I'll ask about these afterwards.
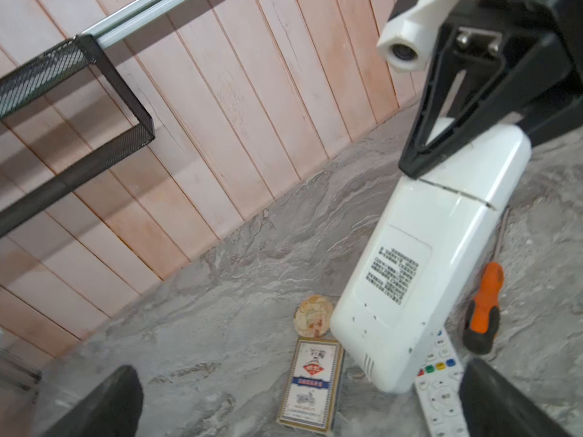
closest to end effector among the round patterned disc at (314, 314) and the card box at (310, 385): the card box
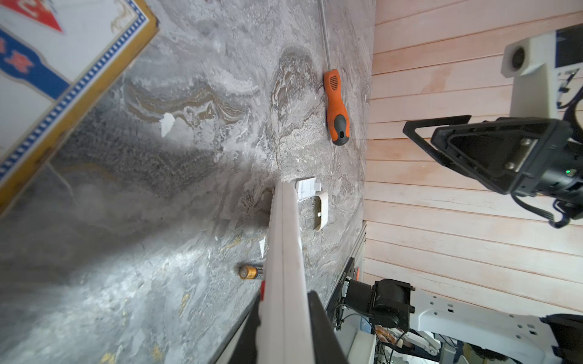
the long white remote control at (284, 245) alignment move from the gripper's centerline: right: 0.000 m, up: 0.019 m
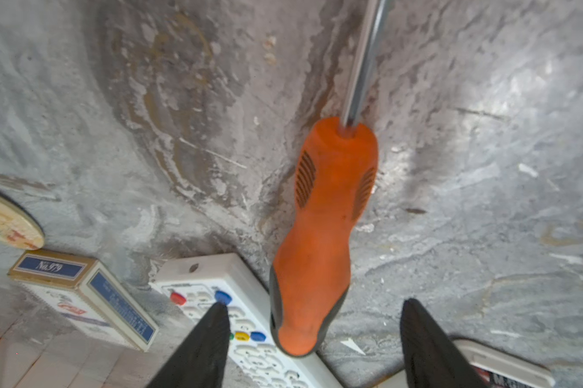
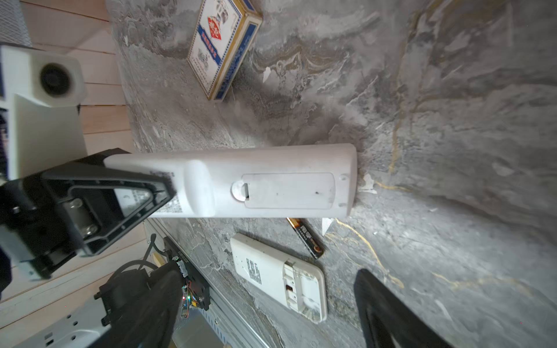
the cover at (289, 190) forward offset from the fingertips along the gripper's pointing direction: 0.045 m
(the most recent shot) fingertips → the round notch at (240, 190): 0.055 m
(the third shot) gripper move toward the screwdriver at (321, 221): right: 0.003 m, up: 0.035 m, forward: 0.002 m
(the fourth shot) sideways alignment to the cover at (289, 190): right: 0.017 m
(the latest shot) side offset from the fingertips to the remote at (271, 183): right: 0.005 m
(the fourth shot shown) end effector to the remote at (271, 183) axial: 0.048 m
